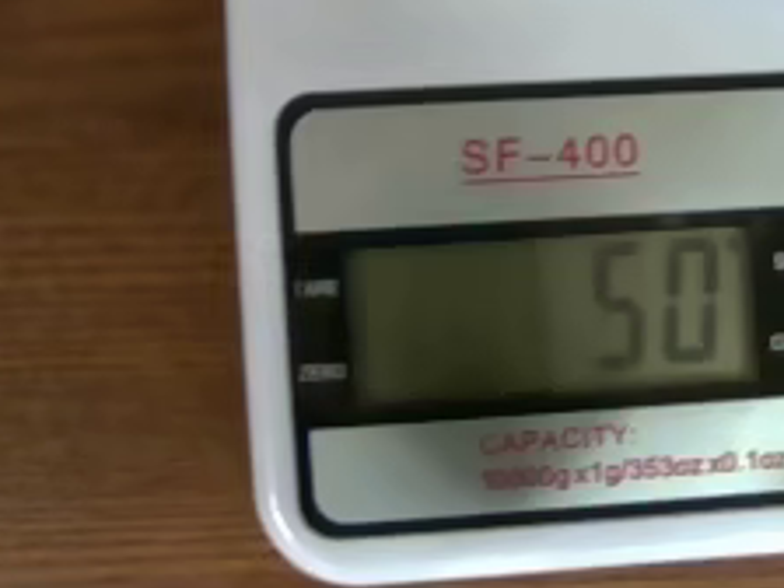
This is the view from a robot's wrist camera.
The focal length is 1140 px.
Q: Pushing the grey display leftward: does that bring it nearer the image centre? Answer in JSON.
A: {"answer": "yes"}
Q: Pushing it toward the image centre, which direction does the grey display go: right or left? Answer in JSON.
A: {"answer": "left"}
